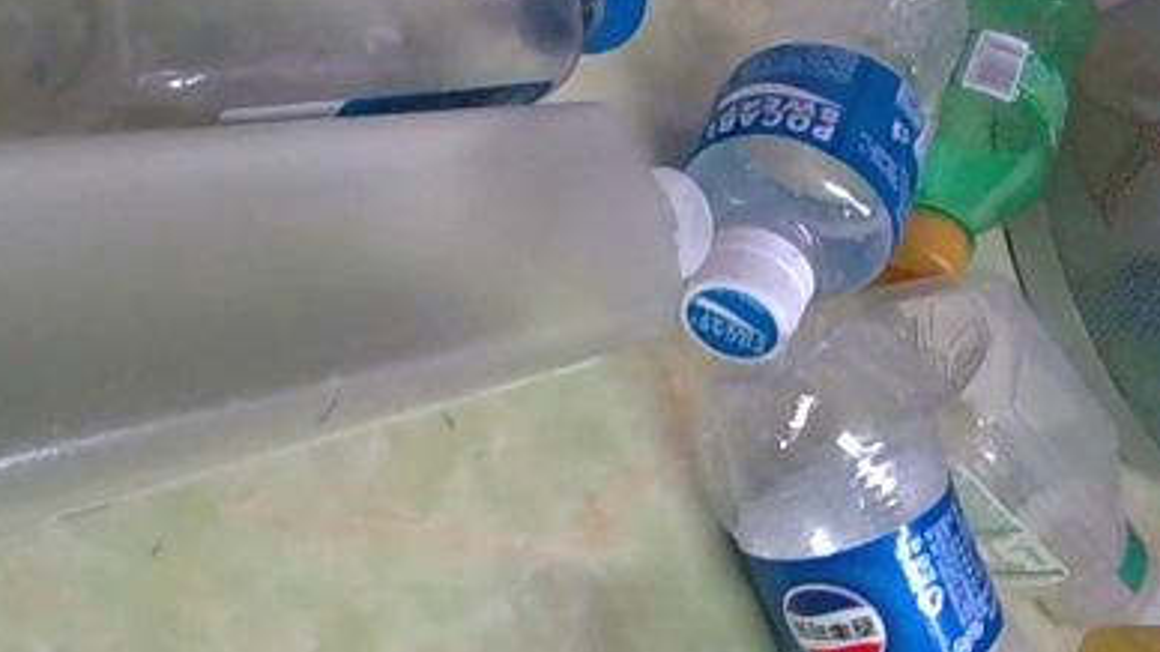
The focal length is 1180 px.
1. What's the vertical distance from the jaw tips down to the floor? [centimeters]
13.8 centimetres
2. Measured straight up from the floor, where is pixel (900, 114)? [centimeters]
6.4 centimetres
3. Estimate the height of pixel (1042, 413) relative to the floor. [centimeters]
6.1 centimetres
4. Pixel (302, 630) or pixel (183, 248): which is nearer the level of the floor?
pixel (302, 630)
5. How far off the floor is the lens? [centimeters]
21.5 centimetres
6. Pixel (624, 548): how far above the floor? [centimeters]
0.0 centimetres
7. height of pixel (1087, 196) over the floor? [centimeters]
3.7 centimetres
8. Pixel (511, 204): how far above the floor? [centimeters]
5.5 centimetres
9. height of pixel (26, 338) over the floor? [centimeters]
5.6 centimetres
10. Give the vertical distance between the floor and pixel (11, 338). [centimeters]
5.6 centimetres
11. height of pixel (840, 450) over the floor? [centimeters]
5.2 centimetres
